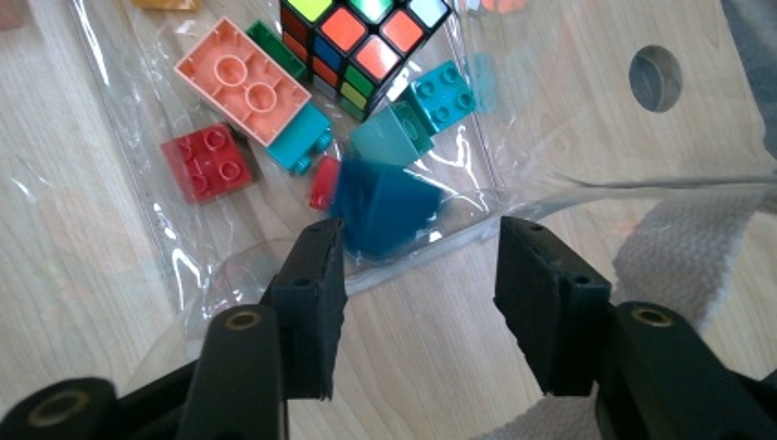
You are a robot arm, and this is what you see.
Which side of the blue block at (385, 215), right or left as the camera sees it, would you poke so that it slides closer to the red brick at (207, 164)?
Options: right | left
=> right
To decrease the gap between the teal studded brick at (444, 96) and the salmon two-stud brick at (244, 83) by moving only the teal studded brick at (444, 96), do I sweep it right or left in the image?
Options: left | right
=> left
If a cloth is pulled across the picture starting from the right edge, which gets covered first: the salmon two-stud brick at (244, 83) or the blue block at (385, 215)?
Options: the blue block | the salmon two-stud brick
=> the blue block
If the image were rotated 90 degrees counterclockwise, would the teal studded brick at (444, 96) be below or above the red brick at (207, 164)?
Options: above | below
=> above
After rotating the image 180 degrees, would the teal studded brick at (444, 96) be shown higher than the blue block at (385, 215)?
Options: no | yes
=> no
